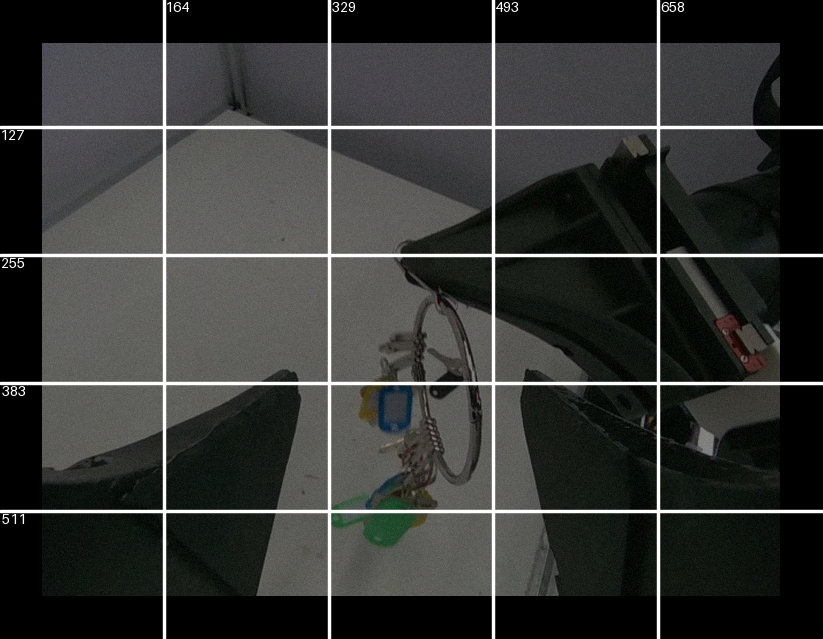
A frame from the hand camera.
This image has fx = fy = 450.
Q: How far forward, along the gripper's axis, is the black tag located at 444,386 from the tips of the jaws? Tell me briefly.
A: 20.3 cm ahead.
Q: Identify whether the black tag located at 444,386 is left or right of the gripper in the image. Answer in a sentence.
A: The answer is right.
